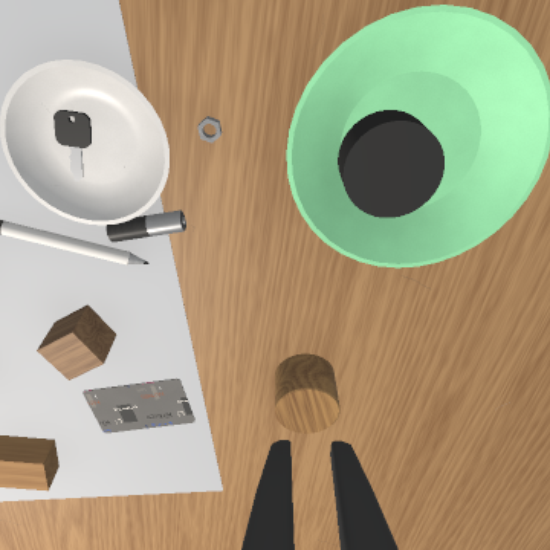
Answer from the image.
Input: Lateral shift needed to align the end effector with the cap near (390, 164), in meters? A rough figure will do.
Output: Right by 0.06 m.
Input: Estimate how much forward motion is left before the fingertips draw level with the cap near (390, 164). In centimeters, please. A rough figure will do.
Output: Approx. 19 cm.
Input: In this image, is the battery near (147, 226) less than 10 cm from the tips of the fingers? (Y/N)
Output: N.
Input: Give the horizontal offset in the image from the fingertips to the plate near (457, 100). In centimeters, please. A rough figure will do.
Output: Right by 10 cm.
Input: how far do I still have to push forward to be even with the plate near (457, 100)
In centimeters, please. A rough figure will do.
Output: Approx. 22 cm.
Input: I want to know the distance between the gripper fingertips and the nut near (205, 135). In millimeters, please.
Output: Approx. 221 mm.
